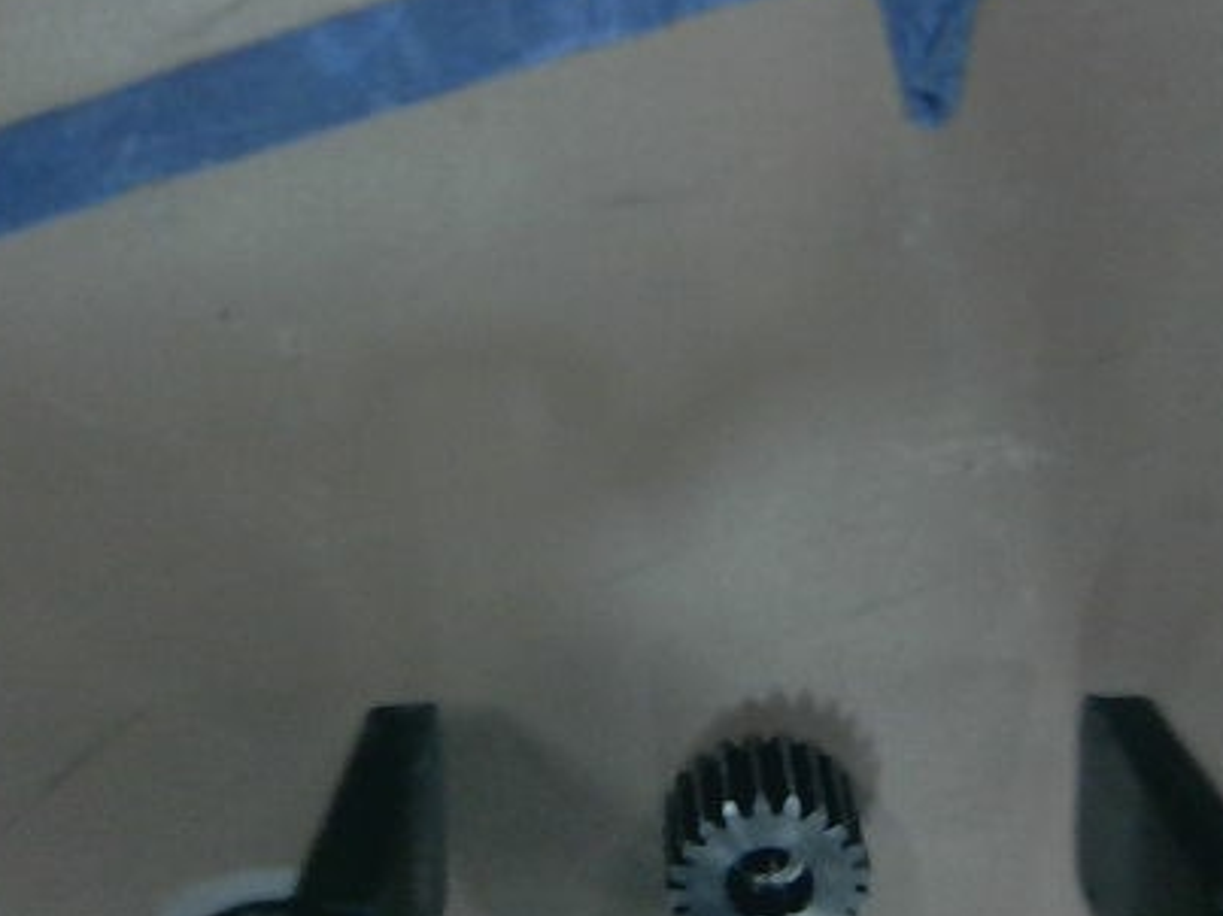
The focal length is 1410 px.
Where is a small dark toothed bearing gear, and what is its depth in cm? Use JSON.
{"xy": [763, 820], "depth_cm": 14.9}
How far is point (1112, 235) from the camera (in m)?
0.14
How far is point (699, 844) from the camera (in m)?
0.15
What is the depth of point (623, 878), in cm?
16.1
